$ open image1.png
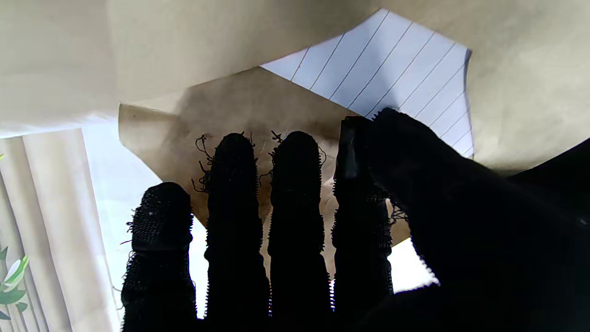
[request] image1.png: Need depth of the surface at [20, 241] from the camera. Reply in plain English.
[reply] 417 mm from the camera.
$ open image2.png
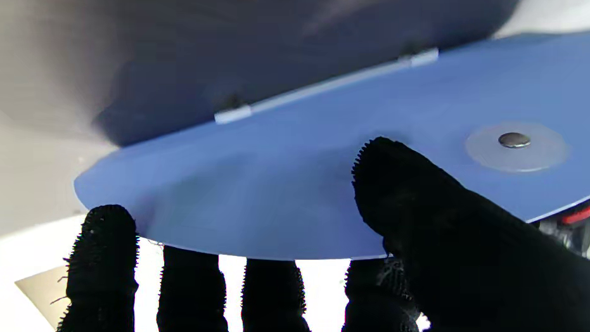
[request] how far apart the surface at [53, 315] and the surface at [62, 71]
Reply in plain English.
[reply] Around 469 mm, point to point.
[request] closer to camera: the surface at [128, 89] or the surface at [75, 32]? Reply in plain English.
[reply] The surface at [75, 32].
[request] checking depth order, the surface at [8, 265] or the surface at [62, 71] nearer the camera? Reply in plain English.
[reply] The surface at [62, 71] is closer.
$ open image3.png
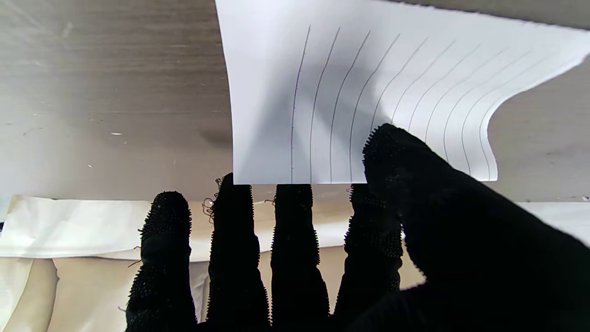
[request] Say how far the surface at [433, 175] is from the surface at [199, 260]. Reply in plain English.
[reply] I get 588 mm.
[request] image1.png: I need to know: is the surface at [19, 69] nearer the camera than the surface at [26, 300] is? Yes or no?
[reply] Yes.
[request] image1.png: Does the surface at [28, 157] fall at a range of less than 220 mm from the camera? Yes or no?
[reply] No.
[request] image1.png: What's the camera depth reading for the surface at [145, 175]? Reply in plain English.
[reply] The surface at [145, 175] sits about 463 mm away.
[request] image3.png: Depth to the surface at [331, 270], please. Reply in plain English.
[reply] About 573 mm.
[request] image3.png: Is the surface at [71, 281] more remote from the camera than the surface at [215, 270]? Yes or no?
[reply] Yes.
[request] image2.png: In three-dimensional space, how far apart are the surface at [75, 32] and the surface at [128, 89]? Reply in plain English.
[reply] About 46 mm.
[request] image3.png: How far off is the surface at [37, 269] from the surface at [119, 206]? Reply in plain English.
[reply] About 257 mm apart.
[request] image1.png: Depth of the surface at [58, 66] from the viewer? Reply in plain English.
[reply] It's roughly 391 mm from the lens.
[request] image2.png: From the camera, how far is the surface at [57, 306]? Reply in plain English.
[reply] Around 449 mm.
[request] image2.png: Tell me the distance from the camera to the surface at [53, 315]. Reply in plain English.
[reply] Close to 443 mm.
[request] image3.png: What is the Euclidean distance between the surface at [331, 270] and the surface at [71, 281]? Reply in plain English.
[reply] That's roughly 589 mm.
